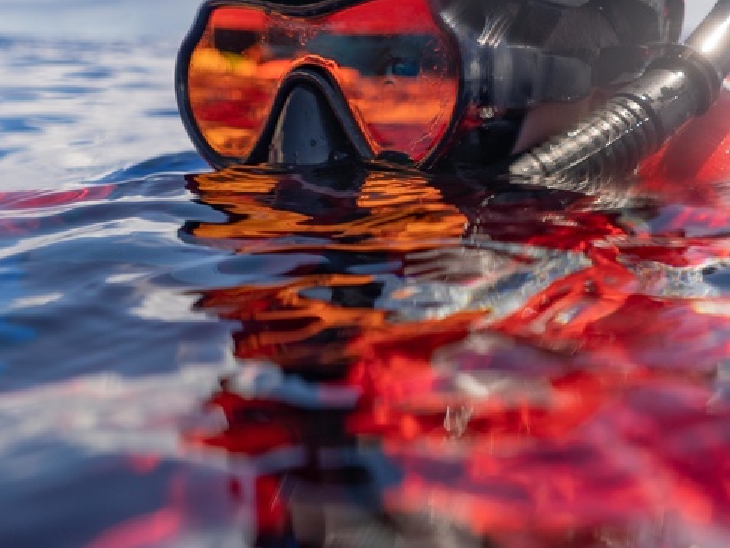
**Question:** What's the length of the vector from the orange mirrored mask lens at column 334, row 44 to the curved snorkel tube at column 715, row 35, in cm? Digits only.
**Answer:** 19.9

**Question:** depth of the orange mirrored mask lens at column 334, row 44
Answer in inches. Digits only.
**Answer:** 25.1

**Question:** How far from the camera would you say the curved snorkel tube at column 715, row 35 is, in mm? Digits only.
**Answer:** 672

